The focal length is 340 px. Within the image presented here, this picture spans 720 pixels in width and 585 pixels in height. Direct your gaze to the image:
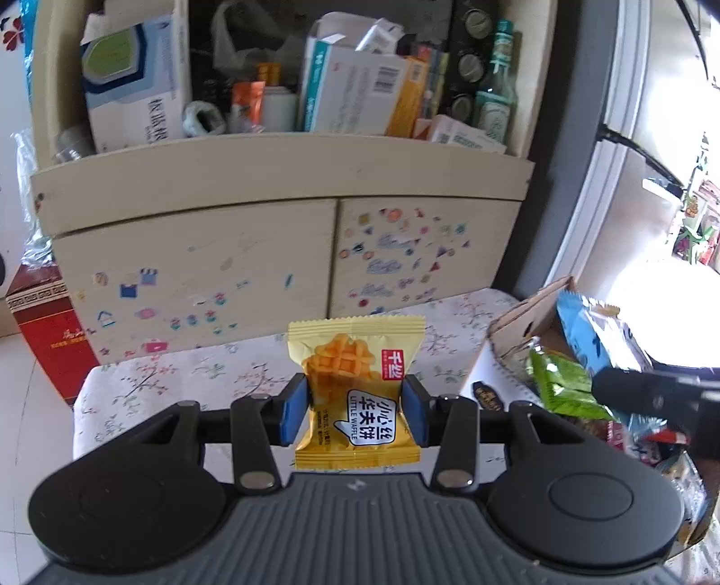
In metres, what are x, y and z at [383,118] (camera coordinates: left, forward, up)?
(-0.025, 0.273, 0.168)

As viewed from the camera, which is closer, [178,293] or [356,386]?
[356,386]

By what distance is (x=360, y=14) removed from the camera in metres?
0.26

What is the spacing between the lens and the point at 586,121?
13.35 inches

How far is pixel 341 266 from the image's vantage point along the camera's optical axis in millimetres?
342

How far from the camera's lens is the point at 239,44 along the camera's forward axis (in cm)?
24.4

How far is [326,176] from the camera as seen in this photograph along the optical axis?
27.6cm

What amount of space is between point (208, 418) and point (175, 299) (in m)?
0.23

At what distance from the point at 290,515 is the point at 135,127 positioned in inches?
11.21

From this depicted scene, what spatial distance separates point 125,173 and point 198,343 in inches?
7.33

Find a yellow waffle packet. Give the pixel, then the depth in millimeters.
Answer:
(356, 383), 146 millimeters

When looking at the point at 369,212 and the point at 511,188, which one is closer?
the point at 369,212

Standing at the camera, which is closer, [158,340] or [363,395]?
[363,395]

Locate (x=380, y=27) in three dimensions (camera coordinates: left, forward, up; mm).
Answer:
(-19, 200, 219)

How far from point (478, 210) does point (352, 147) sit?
0.18 metres

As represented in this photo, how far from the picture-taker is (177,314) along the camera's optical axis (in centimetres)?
28.9

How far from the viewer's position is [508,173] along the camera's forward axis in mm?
364

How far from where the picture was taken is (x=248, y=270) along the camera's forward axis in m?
0.30
